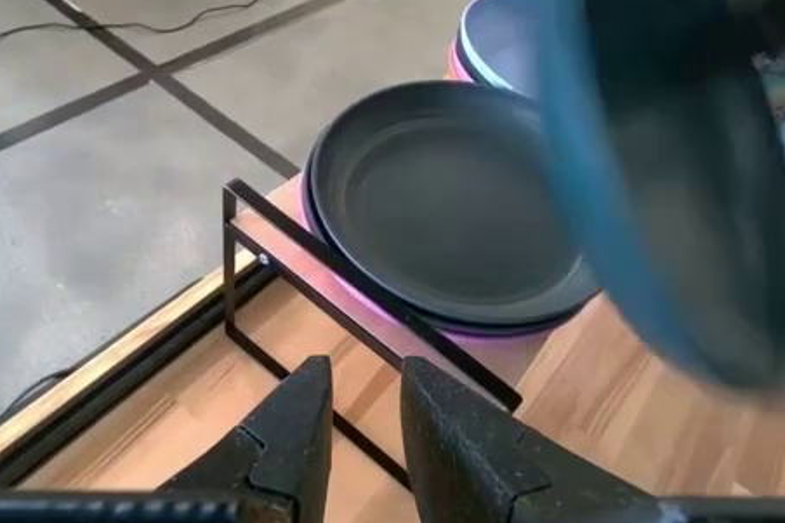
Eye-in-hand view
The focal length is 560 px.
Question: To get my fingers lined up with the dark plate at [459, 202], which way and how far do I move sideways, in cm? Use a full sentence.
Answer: Centering the tool tip on the dark plate at [459, 202] calls for a sideways translation of 7.5 centimetres to the right.

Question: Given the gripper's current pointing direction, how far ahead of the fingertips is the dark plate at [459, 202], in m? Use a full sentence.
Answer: The remaining forward travel before the fingers are even with the dark plate at [459, 202] is 0.251 metres.

